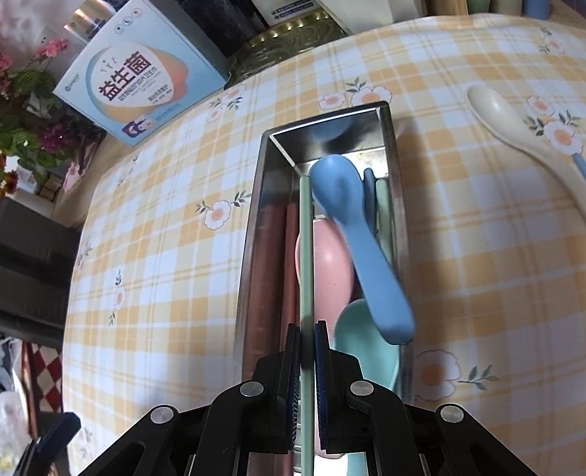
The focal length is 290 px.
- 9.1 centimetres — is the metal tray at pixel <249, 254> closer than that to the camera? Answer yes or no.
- no
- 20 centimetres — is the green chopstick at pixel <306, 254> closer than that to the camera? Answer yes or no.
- yes
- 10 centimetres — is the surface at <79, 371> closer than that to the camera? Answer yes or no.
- no
